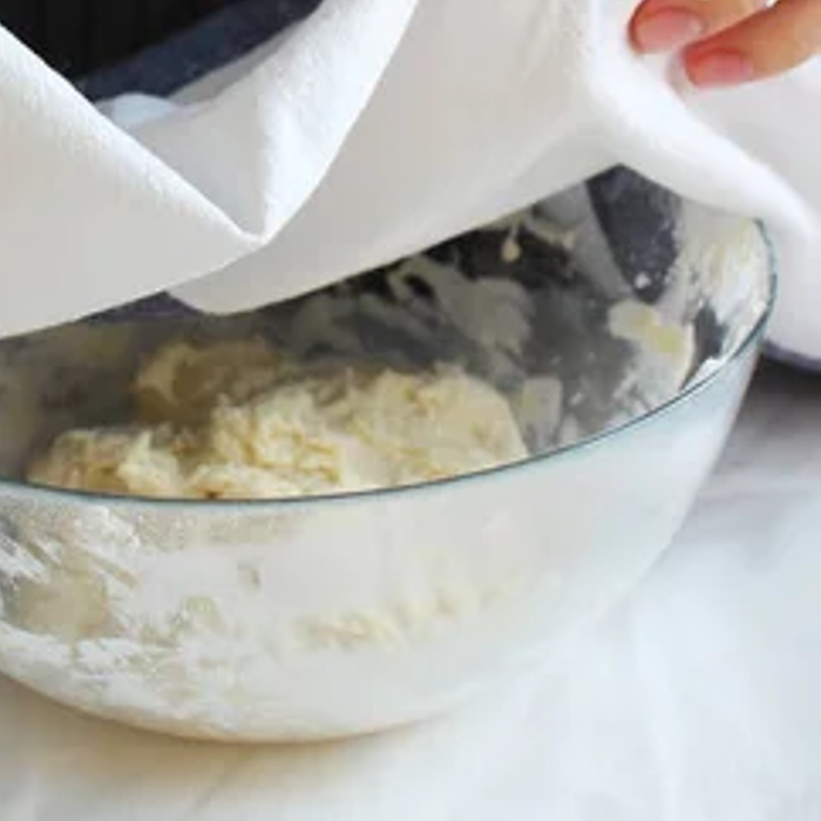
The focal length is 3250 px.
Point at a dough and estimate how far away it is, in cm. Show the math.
Position in the image: (283, 429)
Endpoints: (35, 459), (513, 418)
Size in the image = √((513 − 35)² + (459 − 418)²) = 480 px
True size ≈ 13.0 cm
Depth = focal length × true size ÷ size in the image = 3250 × 13.0 ÷ 480 = 88.0 cm
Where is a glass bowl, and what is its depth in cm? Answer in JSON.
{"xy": [323, 568], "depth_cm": 79.1}
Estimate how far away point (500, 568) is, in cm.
80.6
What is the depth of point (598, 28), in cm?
79.5
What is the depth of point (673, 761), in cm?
83.0
